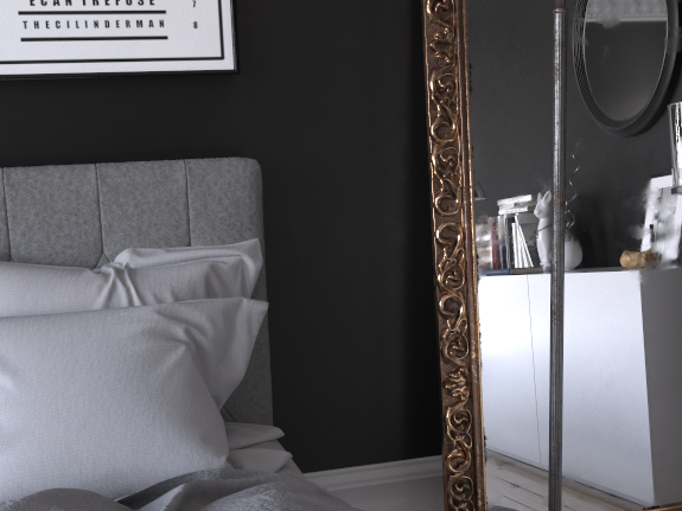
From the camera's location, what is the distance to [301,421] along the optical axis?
3.16 meters

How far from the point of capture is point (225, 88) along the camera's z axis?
9.75 ft

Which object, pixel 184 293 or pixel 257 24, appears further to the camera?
pixel 257 24

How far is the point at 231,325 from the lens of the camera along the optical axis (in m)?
2.56

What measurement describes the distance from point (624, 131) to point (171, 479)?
5.91 ft

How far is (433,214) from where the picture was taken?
306 cm

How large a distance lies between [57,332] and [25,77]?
2.62ft

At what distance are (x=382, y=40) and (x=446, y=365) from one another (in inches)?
37.9

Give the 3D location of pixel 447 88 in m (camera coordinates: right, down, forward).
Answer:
(0.31, -0.48, 3.04)

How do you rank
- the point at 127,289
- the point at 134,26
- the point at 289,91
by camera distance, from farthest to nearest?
the point at 289,91
the point at 134,26
the point at 127,289

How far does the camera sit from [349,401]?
3.20 metres

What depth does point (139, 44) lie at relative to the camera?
2844 millimetres

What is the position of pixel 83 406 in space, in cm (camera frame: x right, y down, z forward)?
(-54, 32, 221)

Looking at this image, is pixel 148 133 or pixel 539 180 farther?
pixel 539 180

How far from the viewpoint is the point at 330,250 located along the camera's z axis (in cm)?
312

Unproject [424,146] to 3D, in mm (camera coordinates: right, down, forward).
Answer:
(247, -323, 3156)

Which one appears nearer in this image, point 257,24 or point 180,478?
point 180,478

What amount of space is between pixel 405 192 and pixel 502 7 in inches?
23.6

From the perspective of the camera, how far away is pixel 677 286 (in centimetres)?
330

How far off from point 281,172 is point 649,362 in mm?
1300

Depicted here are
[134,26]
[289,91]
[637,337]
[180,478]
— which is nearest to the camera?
[180,478]

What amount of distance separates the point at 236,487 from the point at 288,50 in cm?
133

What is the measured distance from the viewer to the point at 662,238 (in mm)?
3277
